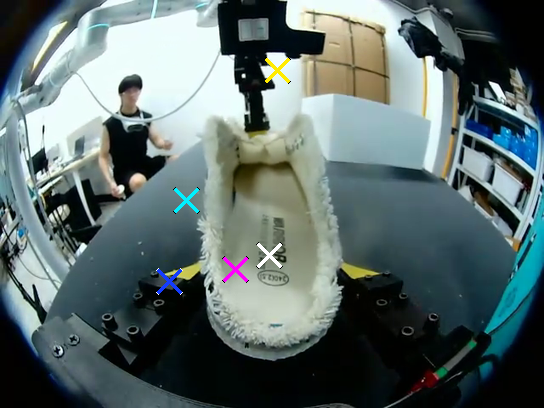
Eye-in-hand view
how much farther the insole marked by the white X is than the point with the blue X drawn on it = 1.7 in.
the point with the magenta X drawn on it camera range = 4.0 in.
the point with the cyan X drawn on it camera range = 8.6 in.
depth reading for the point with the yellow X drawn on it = 47.8 in.
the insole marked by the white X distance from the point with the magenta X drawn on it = 1.0 in.
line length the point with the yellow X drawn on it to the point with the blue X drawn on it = 63.7 in.
